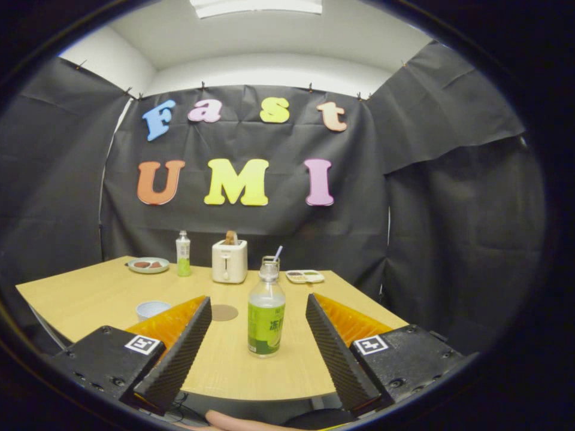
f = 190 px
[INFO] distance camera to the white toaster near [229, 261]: 66.7 centimeters
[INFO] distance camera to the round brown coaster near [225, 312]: 42.8 centimeters
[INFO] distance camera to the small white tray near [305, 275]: 78.6 centimeters
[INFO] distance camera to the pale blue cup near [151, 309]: 25.0 centimeters
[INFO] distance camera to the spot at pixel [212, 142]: 99.5 centimeters
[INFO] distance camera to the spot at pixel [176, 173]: 94.7 centimeters
